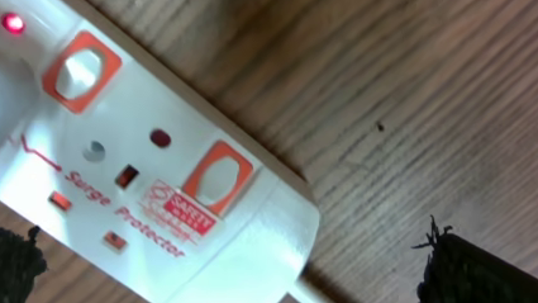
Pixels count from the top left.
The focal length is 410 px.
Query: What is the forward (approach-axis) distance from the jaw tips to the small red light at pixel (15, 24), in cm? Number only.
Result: 4.6
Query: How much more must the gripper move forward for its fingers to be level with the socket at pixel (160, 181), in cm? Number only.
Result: 3.9
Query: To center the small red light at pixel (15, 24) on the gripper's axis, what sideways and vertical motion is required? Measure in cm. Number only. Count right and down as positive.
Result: -6.4, -4.2
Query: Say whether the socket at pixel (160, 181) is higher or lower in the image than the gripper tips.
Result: higher
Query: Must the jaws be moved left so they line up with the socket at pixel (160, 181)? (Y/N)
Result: Y
